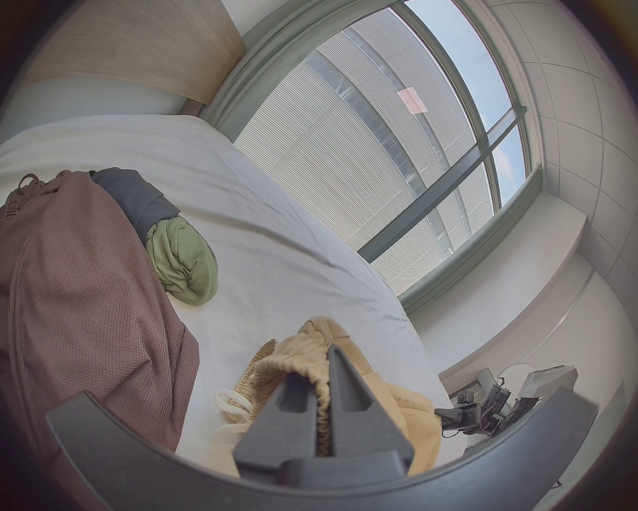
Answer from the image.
Along the camera's viewing axis, the spot at pixel (322, 159) is forty-three inches out.
The actual distance between the spot at pixel (440, 331) and the spot at pixel (396, 252) is close to forty-four inches.
Along the camera's viewing axis, the spot at pixel (440, 331) is sixty-four inches out.
Comparing how far the spot at pixel (365, 342) and the spot at pixel (186, 193) are from the camera, the farther is the spot at pixel (365, 342).
From the spot at pixel (322, 159) to the spot at pixel (444, 144) it is forty-three inches.
From the viewpoint of this photo, the spot at pixel (396, 252) is fifty-nine inches away.
The range from the camera to the spot at pixel (444, 144) is forty-three inches.
